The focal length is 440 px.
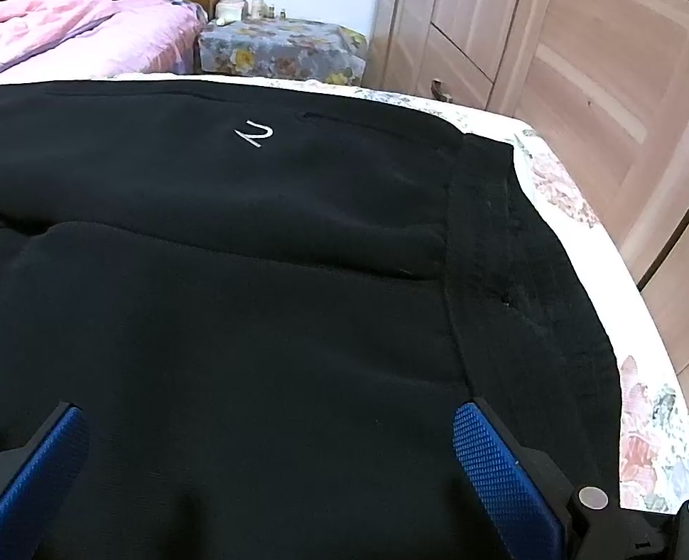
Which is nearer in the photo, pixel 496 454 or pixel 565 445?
pixel 496 454

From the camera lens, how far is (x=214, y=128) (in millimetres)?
314

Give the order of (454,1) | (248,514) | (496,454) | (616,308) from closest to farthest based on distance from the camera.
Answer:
(496,454)
(248,514)
(616,308)
(454,1)

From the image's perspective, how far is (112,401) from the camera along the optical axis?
0.524ft

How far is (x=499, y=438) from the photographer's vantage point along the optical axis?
0.10 meters

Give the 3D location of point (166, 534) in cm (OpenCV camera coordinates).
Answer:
(-6.1, 9.4, 13.2)

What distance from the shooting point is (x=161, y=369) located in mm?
174

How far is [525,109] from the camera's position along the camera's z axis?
0.49 metres

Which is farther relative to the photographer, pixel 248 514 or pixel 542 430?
pixel 542 430

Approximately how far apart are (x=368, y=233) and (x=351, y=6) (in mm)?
1626

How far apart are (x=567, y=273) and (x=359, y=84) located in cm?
123.1

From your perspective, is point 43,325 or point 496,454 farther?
point 43,325

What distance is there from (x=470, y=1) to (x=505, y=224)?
58.0cm

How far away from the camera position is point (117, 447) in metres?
0.15

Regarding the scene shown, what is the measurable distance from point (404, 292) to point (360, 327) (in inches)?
1.28

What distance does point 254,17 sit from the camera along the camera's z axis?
4.663ft

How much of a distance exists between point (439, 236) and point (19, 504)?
0.23m

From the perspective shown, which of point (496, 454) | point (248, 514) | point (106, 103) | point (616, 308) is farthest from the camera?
point (106, 103)

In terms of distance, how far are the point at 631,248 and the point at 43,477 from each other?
1.310 feet

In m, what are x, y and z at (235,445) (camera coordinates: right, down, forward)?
(-0.041, 0.065, 0.159)

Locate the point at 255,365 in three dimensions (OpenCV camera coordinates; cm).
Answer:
(-3.8, 3.7, 18.5)

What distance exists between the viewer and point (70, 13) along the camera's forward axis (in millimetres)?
904

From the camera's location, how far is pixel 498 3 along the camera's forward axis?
1.747 ft
